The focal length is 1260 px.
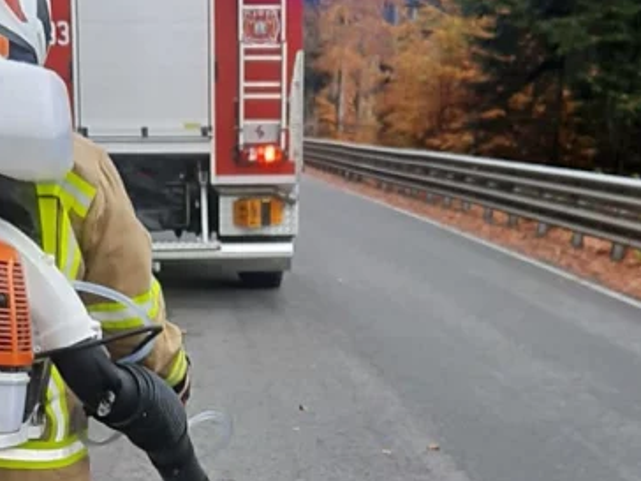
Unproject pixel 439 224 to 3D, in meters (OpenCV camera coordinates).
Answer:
(1.77, -0.23, 19.26)

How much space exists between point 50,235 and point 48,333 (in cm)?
20

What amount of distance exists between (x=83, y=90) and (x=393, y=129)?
94.0 ft

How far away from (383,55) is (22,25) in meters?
51.3

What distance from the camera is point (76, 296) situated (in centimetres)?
229

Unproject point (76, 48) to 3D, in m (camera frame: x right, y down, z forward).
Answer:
(-2.13, -1.67, 10.95)

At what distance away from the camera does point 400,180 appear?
25.7 m

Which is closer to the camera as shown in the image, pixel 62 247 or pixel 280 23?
pixel 62 247

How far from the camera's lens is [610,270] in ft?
46.6

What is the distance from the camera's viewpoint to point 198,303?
1092cm

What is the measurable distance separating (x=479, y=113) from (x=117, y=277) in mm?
28115

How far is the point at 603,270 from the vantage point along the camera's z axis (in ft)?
46.6

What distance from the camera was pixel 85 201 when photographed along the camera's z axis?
2390 millimetres

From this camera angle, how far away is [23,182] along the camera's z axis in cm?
229

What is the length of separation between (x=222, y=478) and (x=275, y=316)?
450 cm

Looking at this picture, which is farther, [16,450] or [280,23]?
[280,23]

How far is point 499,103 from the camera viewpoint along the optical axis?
29.1 meters

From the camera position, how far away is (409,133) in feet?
122

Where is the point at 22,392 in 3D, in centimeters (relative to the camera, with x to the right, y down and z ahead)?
(-54, 27, 222)

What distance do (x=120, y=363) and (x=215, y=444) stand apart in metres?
3.82

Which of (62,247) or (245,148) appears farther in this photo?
(245,148)
